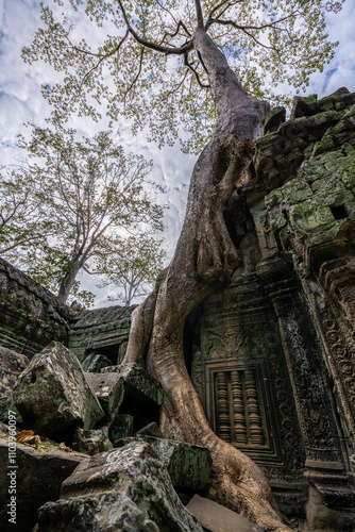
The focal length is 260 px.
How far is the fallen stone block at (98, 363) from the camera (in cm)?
343.6
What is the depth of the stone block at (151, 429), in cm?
231.4
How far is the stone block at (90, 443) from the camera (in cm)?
153.9
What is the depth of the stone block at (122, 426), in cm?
219.1
